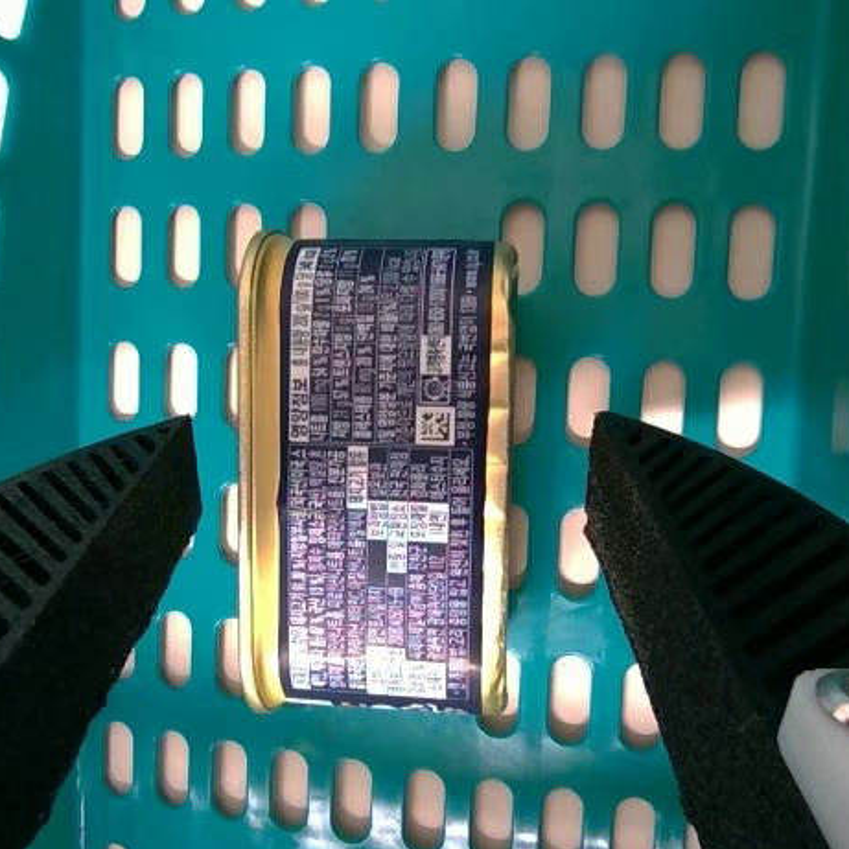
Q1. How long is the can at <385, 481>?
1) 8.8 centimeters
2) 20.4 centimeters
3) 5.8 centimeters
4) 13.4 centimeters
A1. 1

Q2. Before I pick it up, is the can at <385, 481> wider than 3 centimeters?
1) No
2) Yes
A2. 2

